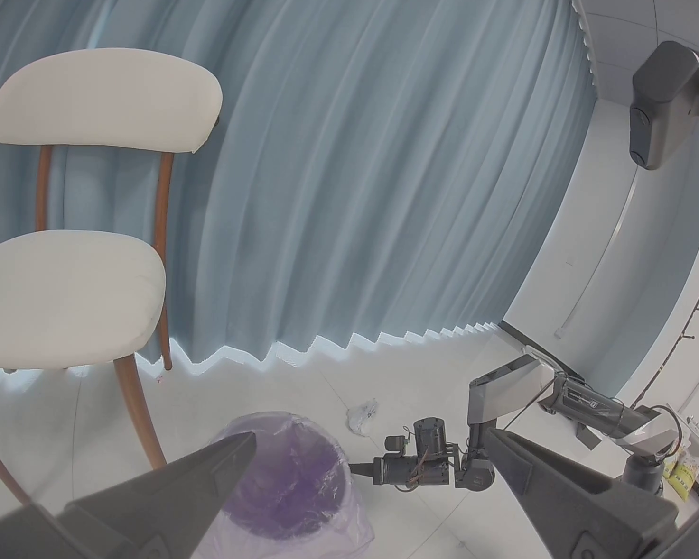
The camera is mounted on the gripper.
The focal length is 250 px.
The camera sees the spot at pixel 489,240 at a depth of 52.9 inches.
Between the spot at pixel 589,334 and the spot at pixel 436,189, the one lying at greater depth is the spot at pixel 589,334.
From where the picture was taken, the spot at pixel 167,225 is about 20.7 inches away.
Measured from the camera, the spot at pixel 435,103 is 28.9 inches away.
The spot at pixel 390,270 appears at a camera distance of 41.5 inches.
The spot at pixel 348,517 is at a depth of 10.4 inches.
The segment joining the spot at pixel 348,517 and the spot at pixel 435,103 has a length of 43.8 inches.
